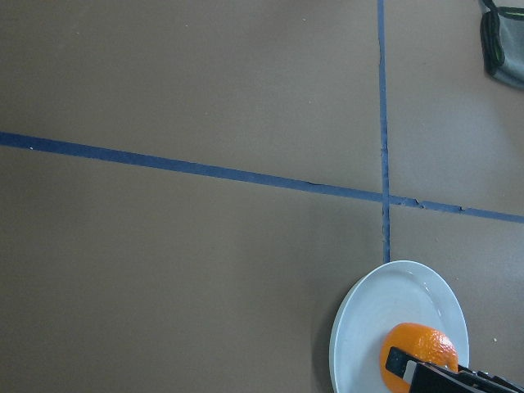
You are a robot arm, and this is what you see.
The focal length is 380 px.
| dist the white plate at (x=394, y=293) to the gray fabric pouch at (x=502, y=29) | 46cm |
